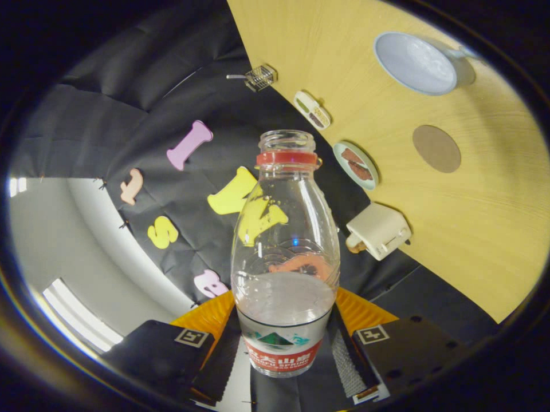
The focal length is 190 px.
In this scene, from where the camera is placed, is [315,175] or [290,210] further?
[315,175]

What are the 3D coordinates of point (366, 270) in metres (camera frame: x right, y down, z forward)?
(0.486, 0.392, 0.854)

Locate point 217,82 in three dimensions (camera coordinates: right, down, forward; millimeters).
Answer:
(-307, -742, 739)

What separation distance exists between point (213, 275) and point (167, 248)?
375mm

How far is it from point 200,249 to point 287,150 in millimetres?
1074

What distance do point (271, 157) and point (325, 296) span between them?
0.085m

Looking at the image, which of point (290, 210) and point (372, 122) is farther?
point (372, 122)

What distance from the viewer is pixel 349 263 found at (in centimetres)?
85.8

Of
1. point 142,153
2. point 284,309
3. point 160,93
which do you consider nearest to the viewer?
point 284,309

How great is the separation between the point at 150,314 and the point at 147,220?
45.59 inches

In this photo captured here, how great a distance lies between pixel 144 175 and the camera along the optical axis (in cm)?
94.8

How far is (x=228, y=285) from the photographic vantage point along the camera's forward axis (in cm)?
104.5

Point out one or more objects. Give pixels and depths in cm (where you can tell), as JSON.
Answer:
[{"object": "pale blue cup", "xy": [415, 63]}, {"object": "wooden table", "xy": [483, 229]}, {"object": "clear plastic bottle", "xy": [285, 252]}, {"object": "round brown coaster", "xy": [436, 148]}, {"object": "white toaster", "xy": [379, 230], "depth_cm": 50.2}, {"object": "small wire basket", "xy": [260, 77]}]

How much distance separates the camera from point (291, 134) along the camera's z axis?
9.0 centimetres

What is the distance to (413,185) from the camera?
1.161 feet

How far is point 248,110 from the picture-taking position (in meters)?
0.763

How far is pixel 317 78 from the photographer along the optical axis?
33.8cm

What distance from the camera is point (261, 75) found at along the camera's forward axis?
0.466 meters
